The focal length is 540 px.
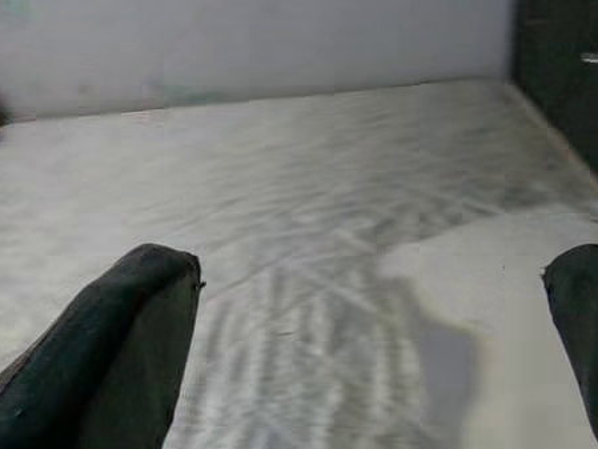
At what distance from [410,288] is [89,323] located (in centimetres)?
48.6

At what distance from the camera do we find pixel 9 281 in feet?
2.657

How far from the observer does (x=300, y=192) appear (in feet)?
2.991

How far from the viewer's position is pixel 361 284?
0.692 meters

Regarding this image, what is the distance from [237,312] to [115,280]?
24.10 inches

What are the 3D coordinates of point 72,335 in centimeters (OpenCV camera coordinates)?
(-2.8, 1.4, 6.8)

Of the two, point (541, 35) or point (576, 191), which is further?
point (541, 35)

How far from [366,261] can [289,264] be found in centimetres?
10.6

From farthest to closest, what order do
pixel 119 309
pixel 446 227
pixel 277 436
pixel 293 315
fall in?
pixel 446 227 > pixel 293 315 > pixel 277 436 > pixel 119 309

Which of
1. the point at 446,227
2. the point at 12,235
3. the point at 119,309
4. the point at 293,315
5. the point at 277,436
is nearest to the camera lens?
the point at 119,309

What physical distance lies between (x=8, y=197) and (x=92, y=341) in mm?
1103

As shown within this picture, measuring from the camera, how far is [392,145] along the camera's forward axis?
3.311 ft

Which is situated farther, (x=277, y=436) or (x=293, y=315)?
(x=293, y=315)

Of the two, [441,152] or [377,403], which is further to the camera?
[441,152]

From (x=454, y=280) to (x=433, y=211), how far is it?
0.335 meters

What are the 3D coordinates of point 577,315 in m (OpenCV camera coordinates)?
(0.049, 0.016, 0.092)

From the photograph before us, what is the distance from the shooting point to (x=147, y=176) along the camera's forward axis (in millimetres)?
1039

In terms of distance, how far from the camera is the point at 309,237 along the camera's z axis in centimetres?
79.5

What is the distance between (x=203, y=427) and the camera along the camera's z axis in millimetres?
543

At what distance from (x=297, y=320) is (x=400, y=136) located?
0.519 m

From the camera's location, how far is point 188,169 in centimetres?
104.3

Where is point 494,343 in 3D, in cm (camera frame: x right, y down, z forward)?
(15.0, 9.1, 40.6)

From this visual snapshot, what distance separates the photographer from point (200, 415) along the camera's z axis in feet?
1.823
